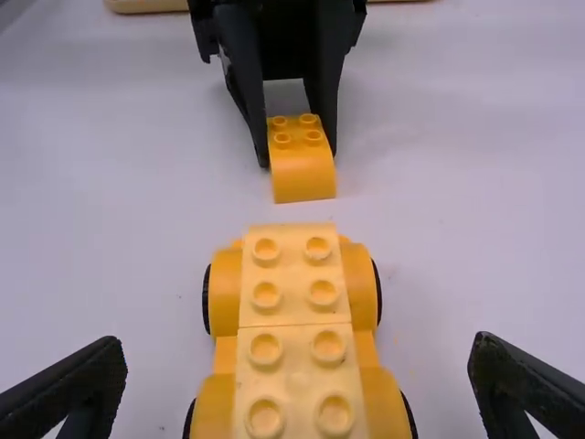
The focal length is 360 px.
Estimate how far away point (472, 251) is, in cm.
16.8
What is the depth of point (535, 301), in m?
0.15
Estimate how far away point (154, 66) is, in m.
0.30
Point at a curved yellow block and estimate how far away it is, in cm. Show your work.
Position in the image: (302, 157)
Opposite edges: (270, 160), (332, 154)
Size in the image = √((332 - 270)² + (160 - 154)²) = 62 px
Real size ≈ 3.2 cm
Depth = focal length · real size / size in the image = 360 · 3.2 / 62 = 18.6 cm
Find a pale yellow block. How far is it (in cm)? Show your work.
Position in the image: (293, 279)
Opposite edges: (243, 276), (343, 272)
Size in the image = √((343 - 243)² + (276 - 272)²) = 100 px
Real size ≈ 3.1 cm
Depth = focal length · real size / size in the image = 360 · 3.1 / 100 = 11.2 cm
